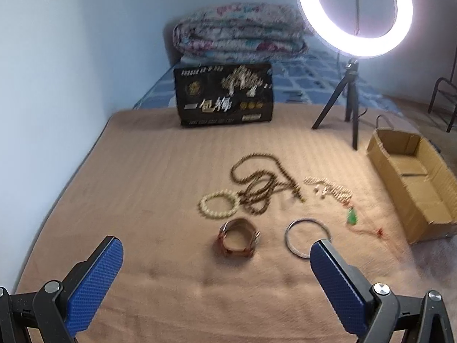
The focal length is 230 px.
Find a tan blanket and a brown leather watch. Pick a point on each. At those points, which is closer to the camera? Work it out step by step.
Tan blanket: at (256, 328), depth: about 22.0 cm
Brown leather watch: at (234, 224), depth: about 33.1 cm
Depths: 22.0 < 33.1
Answer: tan blanket
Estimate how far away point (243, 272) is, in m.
0.279
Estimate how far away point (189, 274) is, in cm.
28.4
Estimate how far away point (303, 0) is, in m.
0.318
